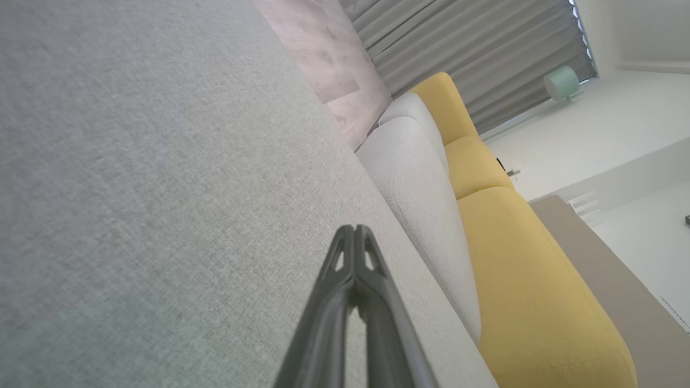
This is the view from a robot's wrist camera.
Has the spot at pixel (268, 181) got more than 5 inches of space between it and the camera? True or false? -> True.
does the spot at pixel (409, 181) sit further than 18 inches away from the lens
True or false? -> True.
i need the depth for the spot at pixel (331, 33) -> The spot at pixel (331, 33) lies at roughly 87.6 inches from the camera.
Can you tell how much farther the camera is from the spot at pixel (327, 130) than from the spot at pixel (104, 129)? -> Along the viewing axis, the spot at pixel (327, 130) lies beyond the spot at pixel (104, 129) by 8.8 inches.
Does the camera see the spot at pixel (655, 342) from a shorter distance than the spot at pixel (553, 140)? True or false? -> True.
